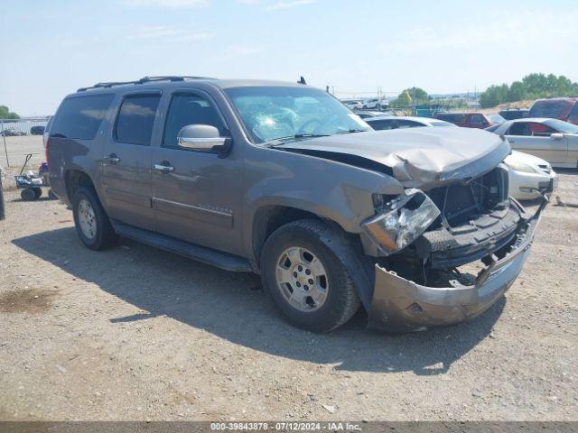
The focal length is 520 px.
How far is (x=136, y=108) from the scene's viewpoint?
18.4ft

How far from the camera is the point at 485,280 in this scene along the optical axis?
361cm

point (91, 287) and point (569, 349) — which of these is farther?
point (91, 287)

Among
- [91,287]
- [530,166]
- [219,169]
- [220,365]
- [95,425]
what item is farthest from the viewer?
[530,166]

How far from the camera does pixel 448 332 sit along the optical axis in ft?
13.3

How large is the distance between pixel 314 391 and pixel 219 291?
200 centimetres

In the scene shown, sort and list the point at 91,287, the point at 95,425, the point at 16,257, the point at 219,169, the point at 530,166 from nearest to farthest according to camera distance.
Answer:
1. the point at 95,425
2. the point at 219,169
3. the point at 91,287
4. the point at 16,257
5. the point at 530,166

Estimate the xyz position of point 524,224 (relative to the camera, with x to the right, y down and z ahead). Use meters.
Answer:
(2.07, 0.07, 4.55)

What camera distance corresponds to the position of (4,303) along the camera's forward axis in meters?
4.96

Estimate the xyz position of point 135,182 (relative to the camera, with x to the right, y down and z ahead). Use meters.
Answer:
(-1.63, -0.36, 5.47)

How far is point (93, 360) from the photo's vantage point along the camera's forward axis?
3.79 m

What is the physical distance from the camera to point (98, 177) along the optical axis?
6.06 metres

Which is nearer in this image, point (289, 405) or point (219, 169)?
point (289, 405)

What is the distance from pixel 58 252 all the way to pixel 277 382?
4.36 meters

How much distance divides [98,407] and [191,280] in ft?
7.34

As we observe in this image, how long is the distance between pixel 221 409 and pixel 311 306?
1166 mm

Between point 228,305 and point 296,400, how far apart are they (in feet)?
5.43

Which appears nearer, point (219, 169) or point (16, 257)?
point (219, 169)

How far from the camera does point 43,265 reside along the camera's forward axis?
6105mm

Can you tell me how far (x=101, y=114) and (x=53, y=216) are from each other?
11.9 feet

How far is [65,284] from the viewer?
17.7ft

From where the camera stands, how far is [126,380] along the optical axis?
11.5ft

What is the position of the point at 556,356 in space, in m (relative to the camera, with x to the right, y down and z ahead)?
(1.88, 0.99, 3.64)
